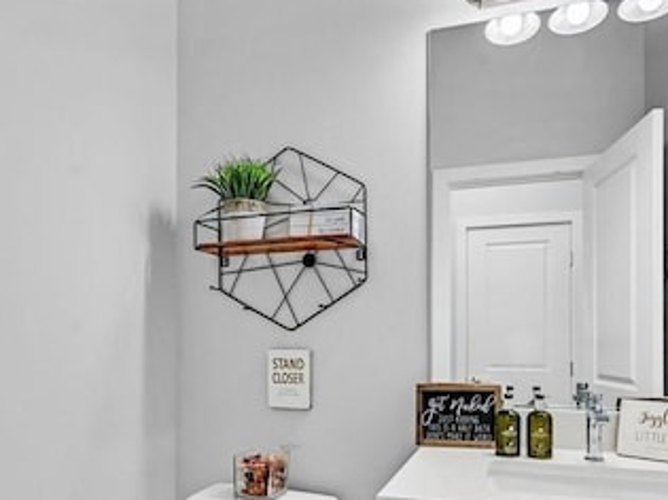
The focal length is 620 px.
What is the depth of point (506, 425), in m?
1.586
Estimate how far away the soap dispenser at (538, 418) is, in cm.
156.7
